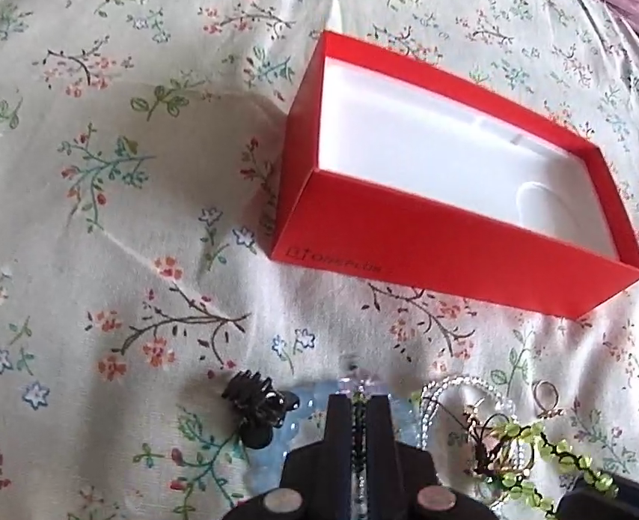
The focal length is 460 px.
| the point at [622, 223] distance from lens | 21.3 cm |
| distance camera to the point at [524, 439] | 17.9 cm |
| the point at [625, 45] observed depth | 43.7 cm |
| the point at [150, 168] z-depth | 18.9 cm |
| measured distance the point at [524, 439] to the point at [169, 60] | 25.9 cm |
| further back: the point at [169, 60] or the point at [301, 22] | The point at [301, 22] |
| distance between the point at [150, 168] and the point at [622, 223] | 24.0 cm |
| the point at [449, 18] depth from viewpoint | 33.8 cm |
